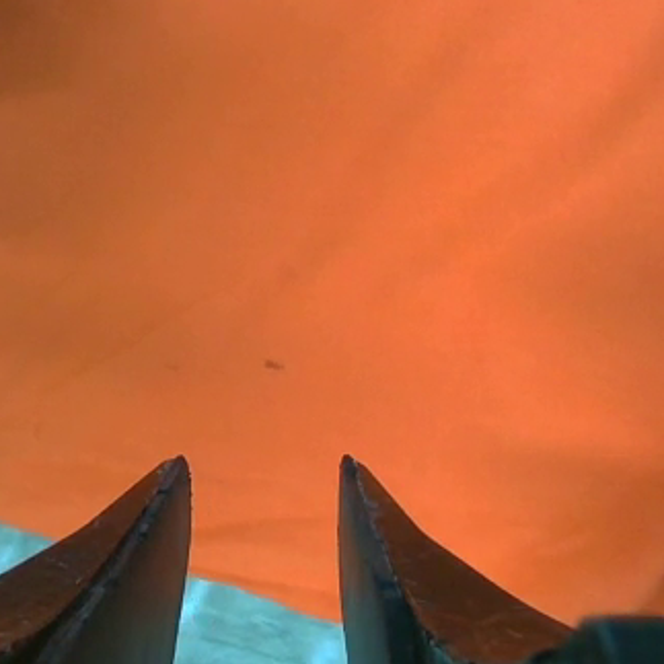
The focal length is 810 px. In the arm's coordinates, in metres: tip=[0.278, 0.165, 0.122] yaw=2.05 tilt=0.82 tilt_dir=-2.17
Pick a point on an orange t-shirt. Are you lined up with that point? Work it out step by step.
Orange t-shirt: pixel (500, 198)
Where the gripper would land if lowered straight down: (440, 384)
Gap right in the image ≈ 0.016 m
Gap up in the image ≈ 0.055 m
Image right, in the arm's axes = (cos(yaw), sin(yaw)) = (cos(2.05), sin(2.05)) = (-0.461, 0.887)
Image up, in the arm's axes = (-sin(yaw), cos(yaw)) = (-0.887, -0.461)
Move = gap right × image right + gap up × image up = 0.016 × (-0.461, 0.887) + 0.055 × (-0.887, -0.461) = (-0.056, -0.011) m
New position = tip + move = (0.278, 0.165) + (-0.056, -0.011) = (0.222, 0.154) m
Length of the move = √((-0.056)² + (-0.011)²) = 0.057 m
Lined up (within 0.02 m)? 0.057 ≥ 0.02, so no
